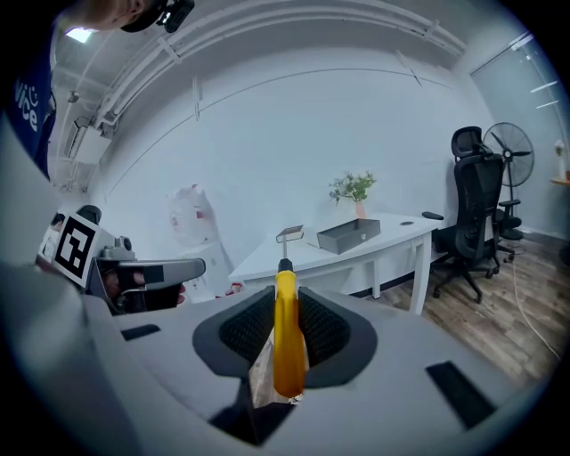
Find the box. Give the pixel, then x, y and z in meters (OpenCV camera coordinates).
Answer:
[360, 234], at (0.270, 0.041, 0.456)

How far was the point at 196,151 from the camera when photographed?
3.467ft

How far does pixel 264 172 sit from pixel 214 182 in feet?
1.524

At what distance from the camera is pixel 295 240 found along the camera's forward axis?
2.595 feet

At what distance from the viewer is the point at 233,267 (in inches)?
45.24

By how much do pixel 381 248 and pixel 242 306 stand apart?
1.672ft

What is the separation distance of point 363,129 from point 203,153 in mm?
1431

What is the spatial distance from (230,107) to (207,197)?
0.890 meters

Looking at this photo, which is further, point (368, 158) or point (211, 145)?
point (211, 145)

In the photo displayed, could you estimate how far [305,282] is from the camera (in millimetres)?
1117

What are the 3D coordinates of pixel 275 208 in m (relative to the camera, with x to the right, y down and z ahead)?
(-0.086, -0.116, 1.046)

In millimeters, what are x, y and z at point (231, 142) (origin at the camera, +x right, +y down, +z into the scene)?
(-483, -702, 1019)

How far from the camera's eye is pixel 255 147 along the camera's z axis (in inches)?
39.52

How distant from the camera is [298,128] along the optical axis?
0.950 metres

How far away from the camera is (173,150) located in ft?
3.536

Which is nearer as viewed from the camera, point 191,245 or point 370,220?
point 370,220

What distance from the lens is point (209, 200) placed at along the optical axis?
1099mm

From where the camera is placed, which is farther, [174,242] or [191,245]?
[174,242]

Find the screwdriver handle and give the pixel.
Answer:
(286, 338)
